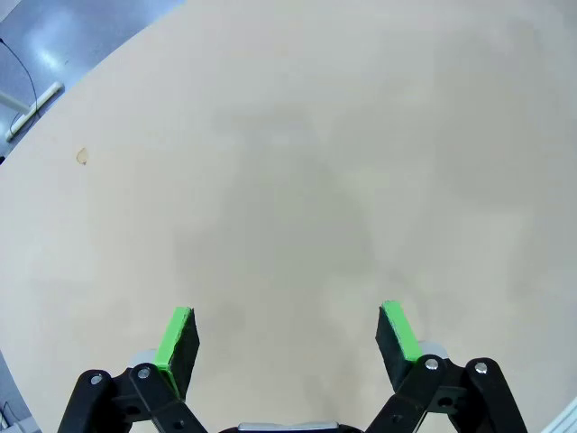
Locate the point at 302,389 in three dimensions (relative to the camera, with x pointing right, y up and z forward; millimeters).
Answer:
(12, -134, 240)

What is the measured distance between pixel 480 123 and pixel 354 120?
0.385ft

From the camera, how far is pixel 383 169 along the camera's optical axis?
0.254m

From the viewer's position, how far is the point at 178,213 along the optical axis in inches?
10.60

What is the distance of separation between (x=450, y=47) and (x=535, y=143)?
0.125 m

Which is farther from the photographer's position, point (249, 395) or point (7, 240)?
point (7, 240)

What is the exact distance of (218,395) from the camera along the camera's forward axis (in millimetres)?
247

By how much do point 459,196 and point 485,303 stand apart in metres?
0.093

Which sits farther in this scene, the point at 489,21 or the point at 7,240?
the point at 7,240

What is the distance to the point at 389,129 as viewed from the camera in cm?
25.7

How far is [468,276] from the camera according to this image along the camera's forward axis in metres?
0.236

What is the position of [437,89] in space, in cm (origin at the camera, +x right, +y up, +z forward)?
(13.6, 11.9, 25.7)

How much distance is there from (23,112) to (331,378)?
199.3 cm

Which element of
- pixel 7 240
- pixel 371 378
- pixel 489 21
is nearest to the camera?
pixel 371 378

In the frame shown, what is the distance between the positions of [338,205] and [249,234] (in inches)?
2.93

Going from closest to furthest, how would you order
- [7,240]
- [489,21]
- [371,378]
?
[371,378]
[489,21]
[7,240]

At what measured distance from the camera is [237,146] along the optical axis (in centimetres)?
27.0

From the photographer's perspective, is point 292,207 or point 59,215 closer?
point 292,207

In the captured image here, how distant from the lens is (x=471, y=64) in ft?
0.840

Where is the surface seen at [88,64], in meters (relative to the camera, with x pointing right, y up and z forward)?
(-1.069, 0.851, 1.391)

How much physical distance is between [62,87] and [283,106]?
1.795 m

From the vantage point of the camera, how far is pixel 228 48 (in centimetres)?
28.5

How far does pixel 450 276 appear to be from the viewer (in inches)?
9.37
